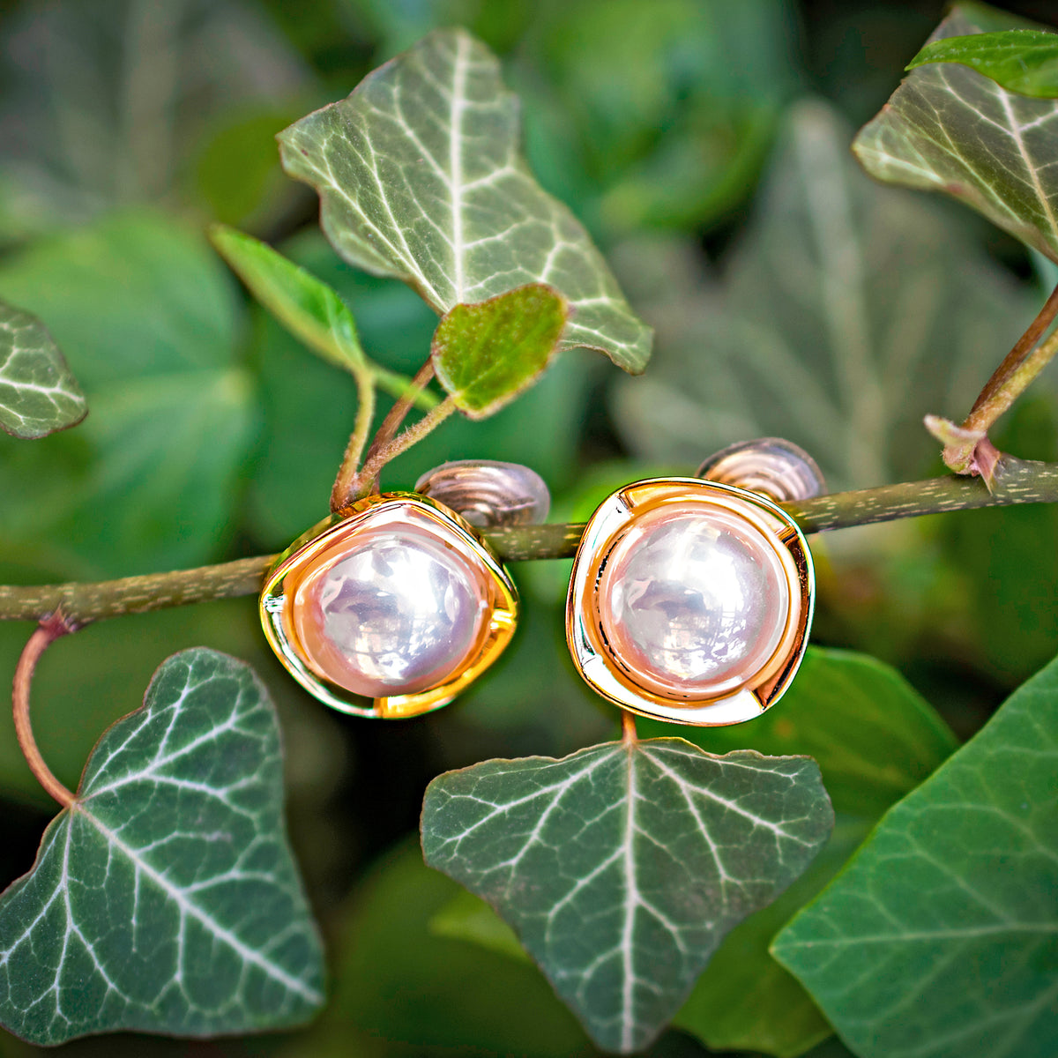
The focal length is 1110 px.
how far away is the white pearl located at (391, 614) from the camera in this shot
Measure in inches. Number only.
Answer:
3.0
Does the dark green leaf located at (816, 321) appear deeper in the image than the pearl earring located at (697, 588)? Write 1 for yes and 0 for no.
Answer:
1
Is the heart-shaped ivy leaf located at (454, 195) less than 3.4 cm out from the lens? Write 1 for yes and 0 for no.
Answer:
0
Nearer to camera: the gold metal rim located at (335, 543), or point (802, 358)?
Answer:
gold metal rim located at (335, 543)
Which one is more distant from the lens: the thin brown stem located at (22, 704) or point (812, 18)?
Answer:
point (812, 18)
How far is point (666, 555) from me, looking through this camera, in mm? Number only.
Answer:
75
